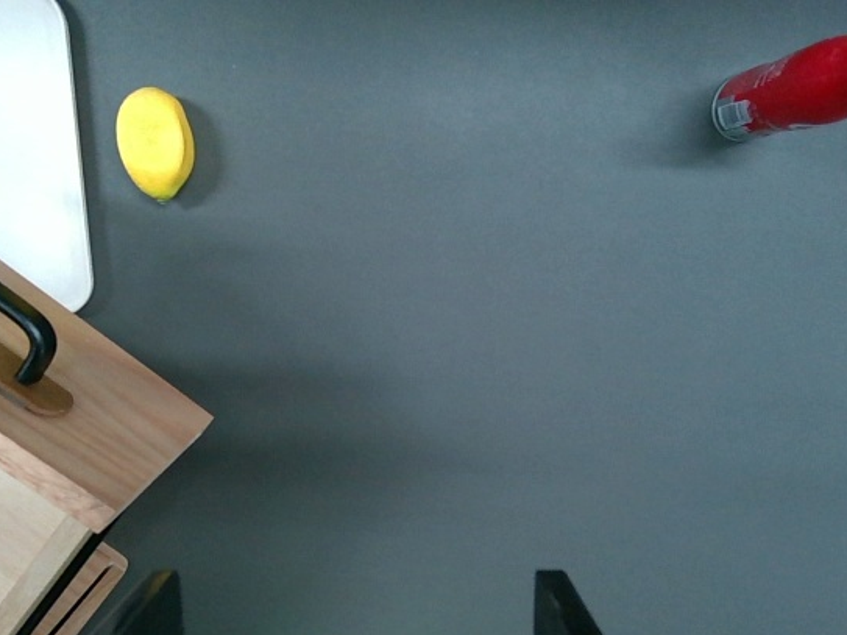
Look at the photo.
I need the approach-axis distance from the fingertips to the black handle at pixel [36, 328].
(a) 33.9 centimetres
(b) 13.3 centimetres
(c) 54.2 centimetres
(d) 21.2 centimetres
b
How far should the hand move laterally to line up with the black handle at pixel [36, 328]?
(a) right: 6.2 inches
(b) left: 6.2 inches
b
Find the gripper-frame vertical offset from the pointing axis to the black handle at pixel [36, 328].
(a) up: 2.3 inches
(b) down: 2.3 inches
a
